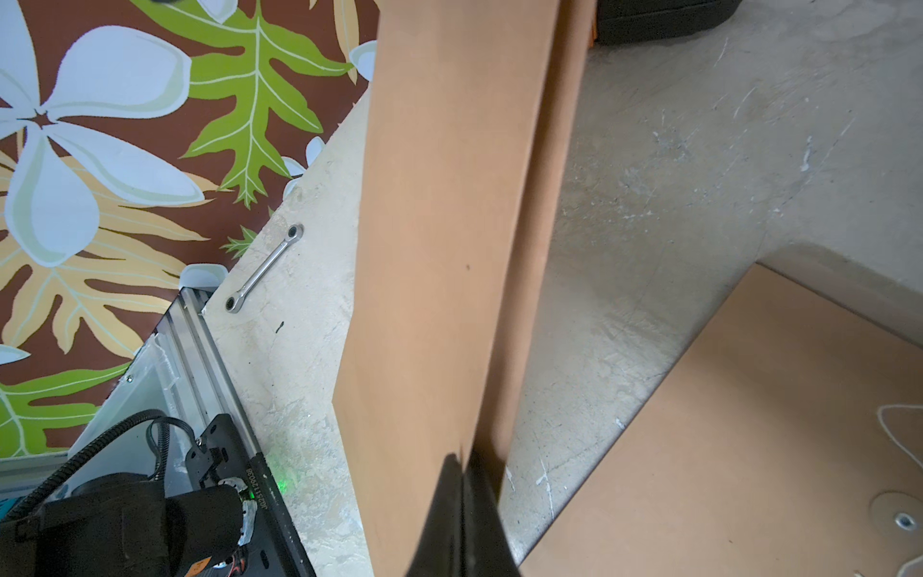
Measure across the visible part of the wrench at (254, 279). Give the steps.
Actual size ~ 14.8 cm
Edges: (227, 310), (302, 225)
Apparent size = sqrt((302 - 227)**2 + (310 - 225)**2) = 113 px
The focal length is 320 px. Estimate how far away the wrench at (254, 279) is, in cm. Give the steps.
Distance from the camera = focal length * actual size / apparent size = 320 * 14.8 / 113 = 41.9 cm
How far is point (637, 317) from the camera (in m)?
0.242
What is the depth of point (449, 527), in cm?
6.7
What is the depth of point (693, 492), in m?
0.205
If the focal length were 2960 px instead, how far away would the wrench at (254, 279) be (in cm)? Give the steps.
Distance from the camera = focal length * actual size / apparent size = 2960 * 14.8 / 113 = 387.7 cm
